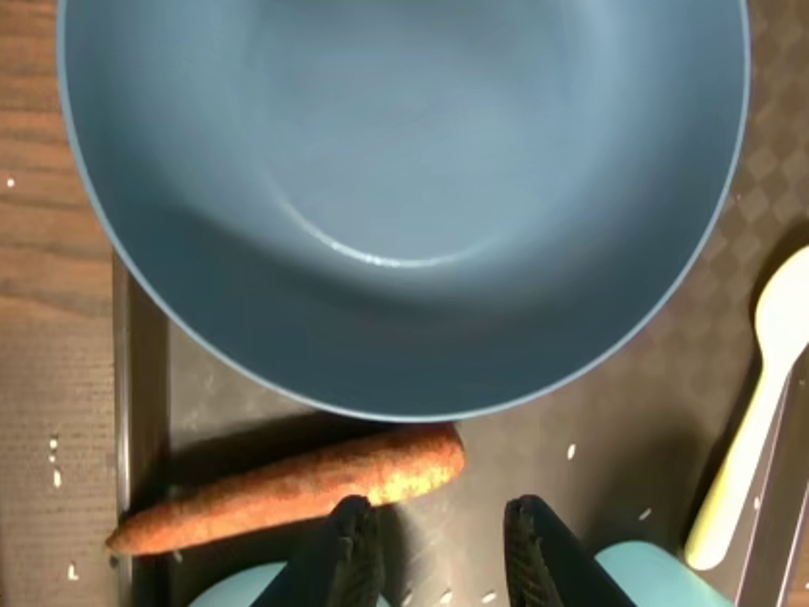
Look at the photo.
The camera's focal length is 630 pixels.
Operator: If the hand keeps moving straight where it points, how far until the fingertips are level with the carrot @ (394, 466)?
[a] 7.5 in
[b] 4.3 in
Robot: [b]
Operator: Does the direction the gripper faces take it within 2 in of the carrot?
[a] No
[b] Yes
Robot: [a]
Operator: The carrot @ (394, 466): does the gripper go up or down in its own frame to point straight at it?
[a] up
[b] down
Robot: [b]
